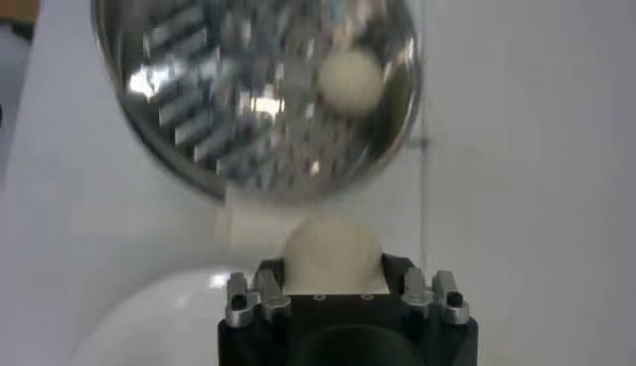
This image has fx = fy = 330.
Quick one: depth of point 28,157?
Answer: roughly 382 mm
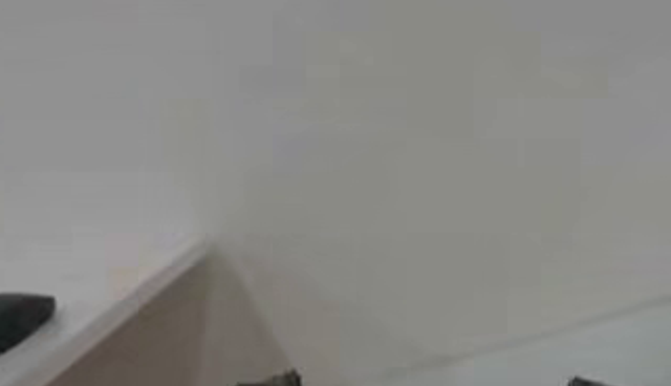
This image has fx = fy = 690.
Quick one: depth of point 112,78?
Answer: roughly 699 mm
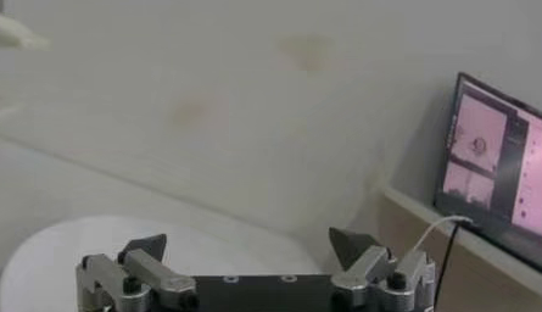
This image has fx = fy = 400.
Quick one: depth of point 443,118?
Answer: roughly 820 mm
